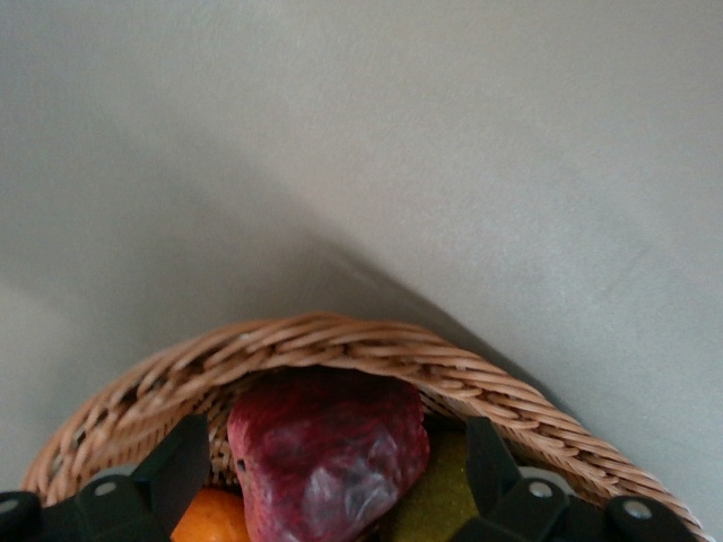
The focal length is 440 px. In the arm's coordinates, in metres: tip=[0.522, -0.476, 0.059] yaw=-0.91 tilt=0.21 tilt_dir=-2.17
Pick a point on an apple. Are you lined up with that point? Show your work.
Apple: at (328, 463)
Where the gripper would land: (337, 441)
Error right in the image: about -0.003 m
Error up in the image: about -0.003 m
Image right, in the arm's axes = (cos(yaw), sin(yaw)) = (cos(-0.91), sin(-0.91)) = (0.614, -0.790)
Image up, in the arm's axes = (-sin(yaw), cos(yaw)) = (0.790, 0.614)
Move = error right * image right + error up * image up = -0.003 * (0.614, -0.790) + (-0.003) * (0.790, 0.614) = (-0.004, 0.001) m
Target = tip + move = (0.522, -0.476) + (-0.004, 0.001) = (0.518, -0.475) m
Distance to move = sqrt((-0.004)^2 + 0.001^2) = 0.004 m
Lined up (within 0.02 m)? 0.004 < 0.02, so yes
